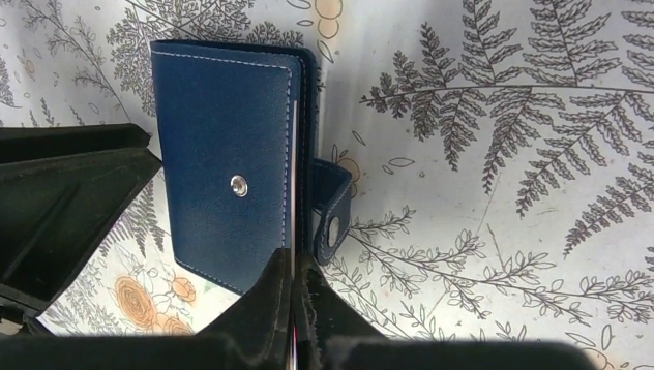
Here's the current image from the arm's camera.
Looking at this photo, what's the depth of point <426, 211>? Roughly is fine. -> 16 cm
Depth to point <260, 284>, please. Roughly is fine. -> 11 cm
Would point <246, 56> be farther from the viewpoint than point <35, 269>? (Y/N) -> N
What's farther from the viewpoint: point <205, 235> or point <316, 255>? -> point <205, 235>
Give me the range from the camera to point <136, 29>. Roughly is fine. -> 20 cm
